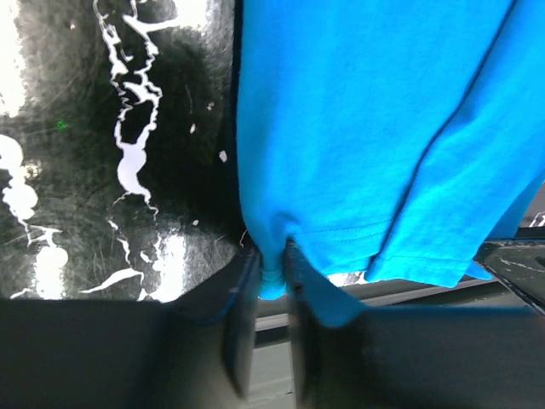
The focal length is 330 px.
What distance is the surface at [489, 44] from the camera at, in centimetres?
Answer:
13.3 cm
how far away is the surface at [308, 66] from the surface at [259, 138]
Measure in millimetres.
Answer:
29 mm
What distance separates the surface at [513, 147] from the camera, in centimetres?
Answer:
17.0 cm
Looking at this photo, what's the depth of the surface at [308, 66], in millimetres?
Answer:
109 mm
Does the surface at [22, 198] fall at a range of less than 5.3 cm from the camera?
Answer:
No
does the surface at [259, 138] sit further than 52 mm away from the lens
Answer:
Yes
